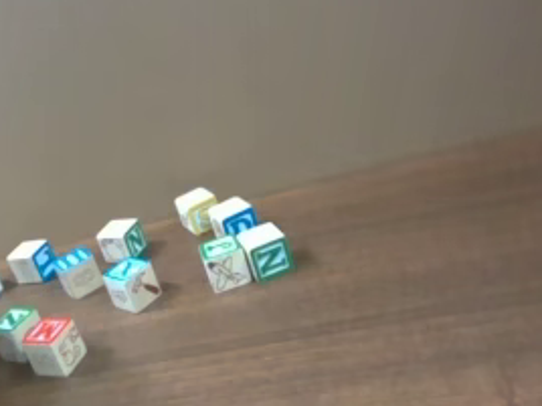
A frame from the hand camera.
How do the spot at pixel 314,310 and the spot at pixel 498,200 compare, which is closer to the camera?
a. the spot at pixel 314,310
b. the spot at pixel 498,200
a.
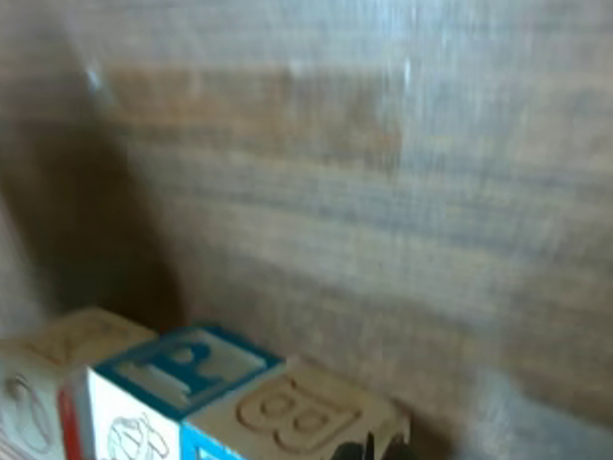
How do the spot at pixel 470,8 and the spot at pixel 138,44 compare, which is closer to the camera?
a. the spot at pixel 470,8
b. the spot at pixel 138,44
a.
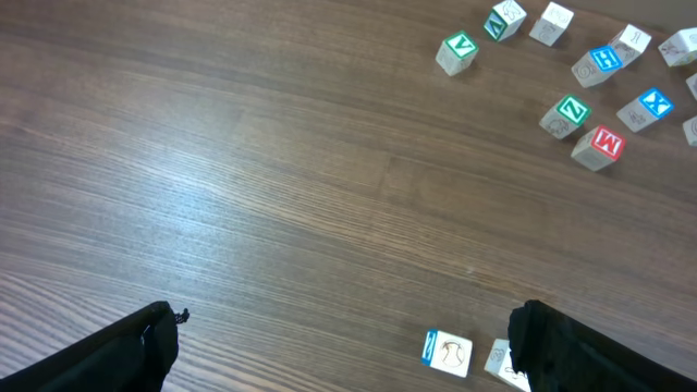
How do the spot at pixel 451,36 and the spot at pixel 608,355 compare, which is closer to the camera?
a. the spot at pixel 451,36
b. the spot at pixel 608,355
b.
